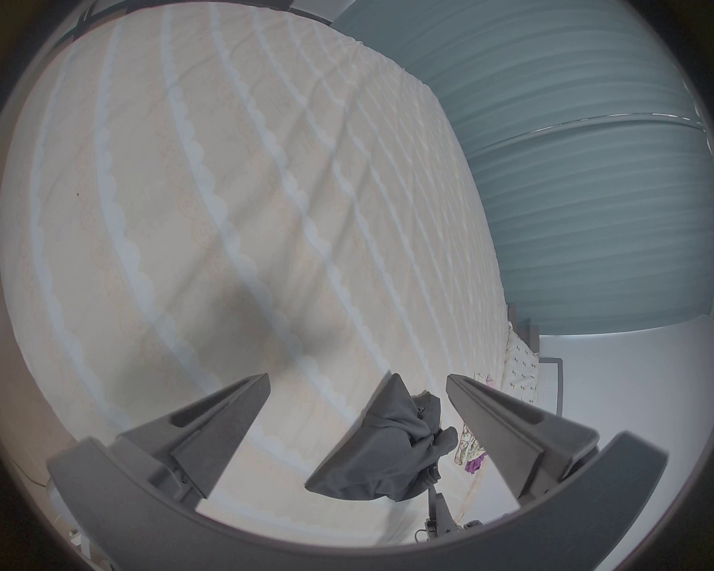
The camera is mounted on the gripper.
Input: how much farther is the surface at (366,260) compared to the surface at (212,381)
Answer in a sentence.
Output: The camera's distance to the surface at (366,260) is greater than its distance to the surface at (212,381) by 123 mm.
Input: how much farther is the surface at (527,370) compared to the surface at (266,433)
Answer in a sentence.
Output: The camera's distance to the surface at (527,370) is greater than its distance to the surface at (266,433) by 872 mm.
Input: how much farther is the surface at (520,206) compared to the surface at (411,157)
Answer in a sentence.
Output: The camera's distance to the surface at (520,206) is greater than its distance to the surface at (411,157) by 659 mm.
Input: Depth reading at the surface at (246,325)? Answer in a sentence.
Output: Relative to the camera, the surface at (246,325) sits at a depth of 141 mm.
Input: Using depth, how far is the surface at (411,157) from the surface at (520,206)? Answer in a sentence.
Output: The straight-line distance between the surface at (411,157) and the surface at (520,206) is 1233 mm.
